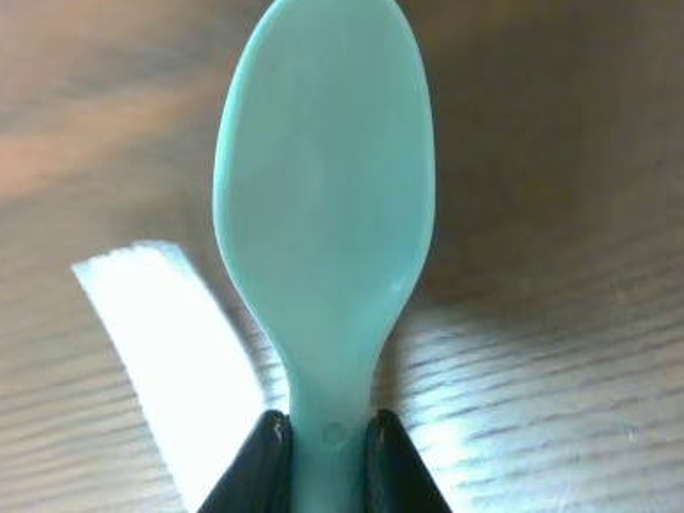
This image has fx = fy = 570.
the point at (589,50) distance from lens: 11cm.
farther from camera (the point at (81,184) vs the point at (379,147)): The point at (81,184).
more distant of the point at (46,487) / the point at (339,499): The point at (46,487).
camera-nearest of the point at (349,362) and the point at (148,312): The point at (349,362).
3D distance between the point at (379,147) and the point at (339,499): 5cm.
